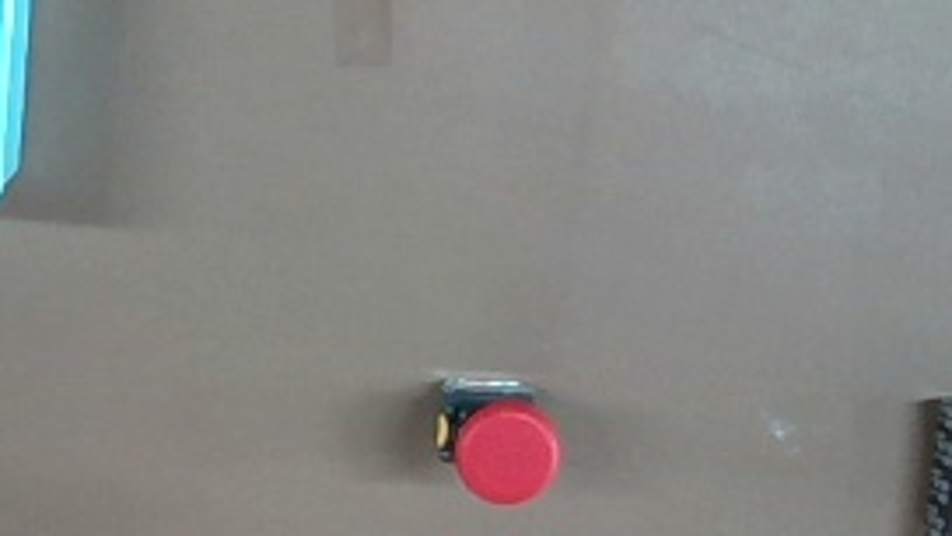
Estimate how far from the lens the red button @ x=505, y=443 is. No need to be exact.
50 cm.
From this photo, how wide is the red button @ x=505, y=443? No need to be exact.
4 cm.
